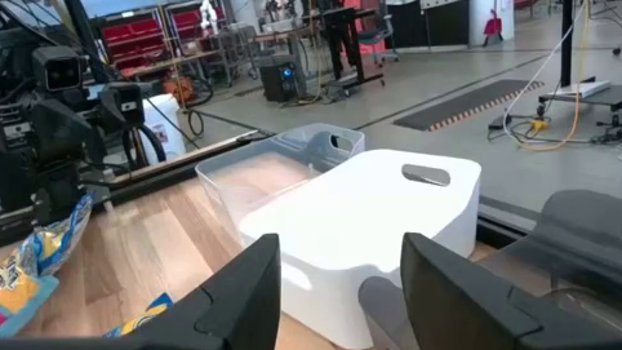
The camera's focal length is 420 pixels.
Depth order question: does the spot at (x=585, y=246) come after the spot at (x=409, y=8) going away from the camera? no
Need depth of the spot at (x=115, y=196) from the camera. Measure in cm. 66.2
How far do you reckon the spot at (x=355, y=18) is from the spot at (x=115, y=196) in cm? 385.0
How far off is the spot at (x=355, y=18) from whoever took this picture in cm? 410.8
Report the depth value at the spot at (x=274, y=147). Measure in cm. 64.6
Could you estimate how far the spot at (x=475, y=32) is from the camera in cm? 440.6
What's the depth of the spot at (x=491, y=229) in this frame in cm? 40.3
